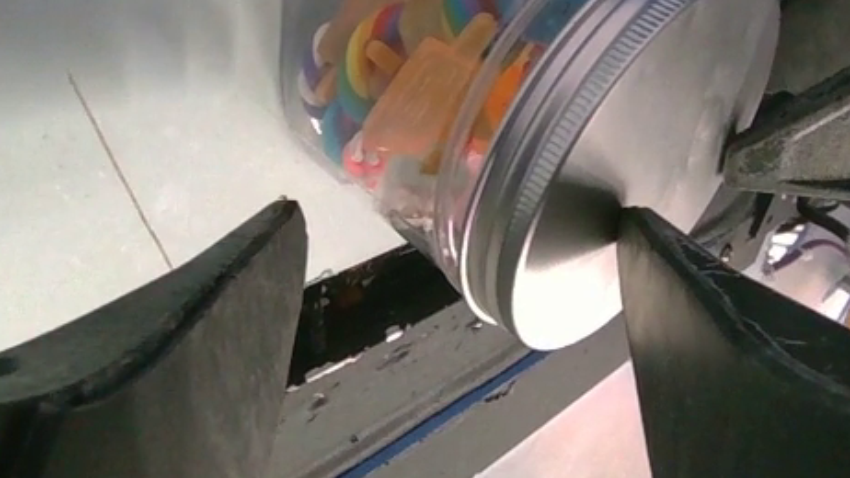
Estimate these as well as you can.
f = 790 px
Question: Where is the round metal lid at 643,92 left-right relative to the gripper fingers, and how far? (Unit: centimeters) No need to be exact. Leave out the unit. Count right as positive.
Answer: 3

Question: Does the jar at 528,48 lie left or right of the jaws?
Answer: right

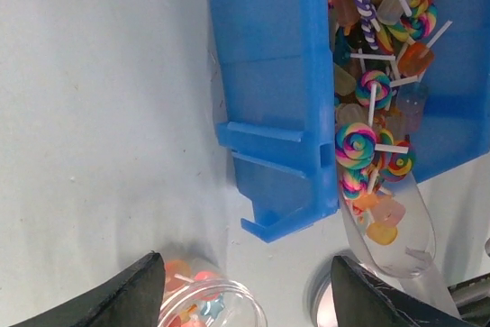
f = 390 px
Question: Does the blue bin at 271,31 lie left or right of the jaws?
Answer: right

